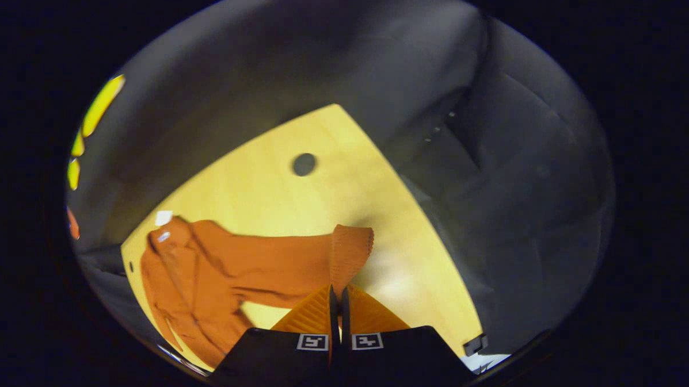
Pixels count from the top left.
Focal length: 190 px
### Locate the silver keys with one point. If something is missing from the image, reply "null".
null

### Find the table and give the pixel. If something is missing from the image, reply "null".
(327, 197)

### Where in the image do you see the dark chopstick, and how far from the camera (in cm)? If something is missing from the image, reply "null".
null

